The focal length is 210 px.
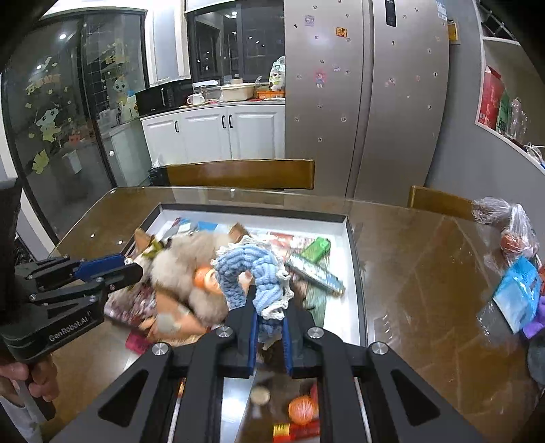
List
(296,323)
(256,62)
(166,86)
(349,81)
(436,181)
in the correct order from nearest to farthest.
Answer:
(296,323)
(349,81)
(436,181)
(166,86)
(256,62)

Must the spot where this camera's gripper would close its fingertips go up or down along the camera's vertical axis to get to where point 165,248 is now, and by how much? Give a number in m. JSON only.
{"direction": "up", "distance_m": 0.023}

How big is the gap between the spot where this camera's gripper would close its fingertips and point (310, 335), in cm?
5.9

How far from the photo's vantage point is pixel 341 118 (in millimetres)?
916

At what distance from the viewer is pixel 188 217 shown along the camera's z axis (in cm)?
33.4

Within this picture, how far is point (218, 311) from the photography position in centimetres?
17.2

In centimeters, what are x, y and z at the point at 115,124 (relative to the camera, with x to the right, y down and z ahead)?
(-159.7, -115.4, 152.0)

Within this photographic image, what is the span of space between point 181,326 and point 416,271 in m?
0.32

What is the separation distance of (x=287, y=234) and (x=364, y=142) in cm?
96.9

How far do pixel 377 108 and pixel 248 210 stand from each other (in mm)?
991

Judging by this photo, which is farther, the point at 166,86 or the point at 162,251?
the point at 166,86

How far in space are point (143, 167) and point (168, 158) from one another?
1.401 feet

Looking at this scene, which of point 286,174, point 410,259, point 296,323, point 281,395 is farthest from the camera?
point 286,174

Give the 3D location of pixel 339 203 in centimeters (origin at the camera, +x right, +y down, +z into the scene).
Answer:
(13.7, -6.2, 38.5)

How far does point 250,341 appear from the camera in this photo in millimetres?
76

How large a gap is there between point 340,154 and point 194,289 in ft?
3.65

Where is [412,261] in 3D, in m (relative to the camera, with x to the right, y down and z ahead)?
(0.229, 0.042, 0.275)

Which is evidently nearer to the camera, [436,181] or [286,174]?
[286,174]

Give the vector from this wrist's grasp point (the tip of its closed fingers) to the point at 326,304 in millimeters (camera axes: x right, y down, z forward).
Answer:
(66, 44, 99)

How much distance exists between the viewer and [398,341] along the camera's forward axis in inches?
7.47

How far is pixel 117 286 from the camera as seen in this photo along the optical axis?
0.14 meters

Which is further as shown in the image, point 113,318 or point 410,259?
point 410,259

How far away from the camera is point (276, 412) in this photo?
147mm

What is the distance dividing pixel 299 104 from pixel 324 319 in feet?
3.43

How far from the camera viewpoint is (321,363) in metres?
0.06

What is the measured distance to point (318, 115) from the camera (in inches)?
36.82

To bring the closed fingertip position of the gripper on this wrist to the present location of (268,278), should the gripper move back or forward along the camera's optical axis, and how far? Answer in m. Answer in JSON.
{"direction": "back", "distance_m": 0.027}
